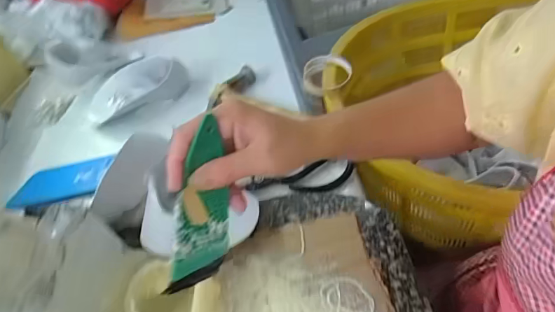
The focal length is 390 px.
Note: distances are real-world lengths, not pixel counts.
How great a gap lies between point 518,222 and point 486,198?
0.20m

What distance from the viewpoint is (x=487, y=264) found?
46.6cm

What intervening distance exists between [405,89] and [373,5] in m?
1.17

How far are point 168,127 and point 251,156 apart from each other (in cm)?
39.7

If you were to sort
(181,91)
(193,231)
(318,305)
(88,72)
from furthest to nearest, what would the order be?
(88,72) → (181,91) → (318,305) → (193,231)

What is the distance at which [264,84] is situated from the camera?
646 millimetres

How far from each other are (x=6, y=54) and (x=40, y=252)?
0.62m

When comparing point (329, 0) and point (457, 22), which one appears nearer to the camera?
point (457, 22)

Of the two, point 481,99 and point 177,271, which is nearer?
point 177,271

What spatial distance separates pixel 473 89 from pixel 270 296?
0.25 metres

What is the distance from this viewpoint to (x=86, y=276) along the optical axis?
0.30 m

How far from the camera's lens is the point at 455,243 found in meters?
0.58

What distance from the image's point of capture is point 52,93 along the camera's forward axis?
2.436ft

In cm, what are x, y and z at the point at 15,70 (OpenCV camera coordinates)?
(-50.3, -16.5, 75.5)

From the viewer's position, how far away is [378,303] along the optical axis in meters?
0.35

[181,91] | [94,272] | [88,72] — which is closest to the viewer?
[94,272]

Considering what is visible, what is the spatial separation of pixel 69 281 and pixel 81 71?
1.778 feet

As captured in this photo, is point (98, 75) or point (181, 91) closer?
point (181, 91)

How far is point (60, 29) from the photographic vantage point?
78.9cm

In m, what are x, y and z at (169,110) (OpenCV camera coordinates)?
(-0.173, -0.073, 0.633)

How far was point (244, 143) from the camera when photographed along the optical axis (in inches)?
10.81

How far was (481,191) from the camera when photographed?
0.44m

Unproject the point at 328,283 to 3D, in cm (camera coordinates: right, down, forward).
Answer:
(4.8, 12.1, 37.2)
